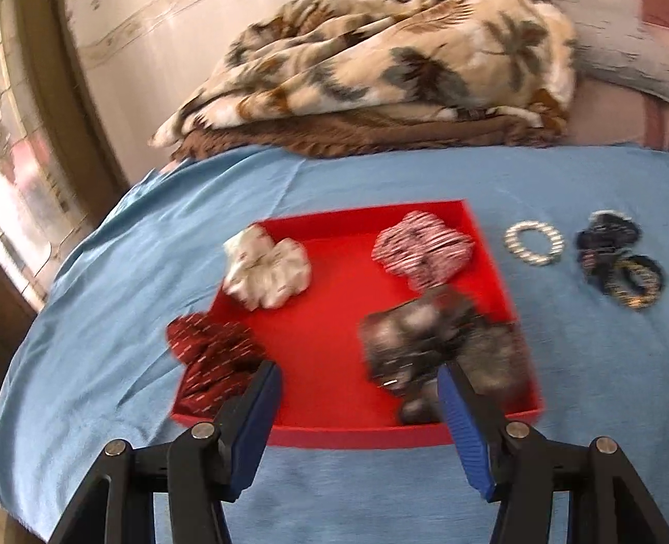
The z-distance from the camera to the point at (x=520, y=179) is 15 inches.
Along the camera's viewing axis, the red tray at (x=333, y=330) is 10 inches out.
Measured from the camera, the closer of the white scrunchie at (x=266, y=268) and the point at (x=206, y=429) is the point at (x=206, y=429).
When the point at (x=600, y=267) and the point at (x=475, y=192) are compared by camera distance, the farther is the point at (x=475, y=192).
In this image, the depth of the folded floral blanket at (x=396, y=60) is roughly 17 inches.
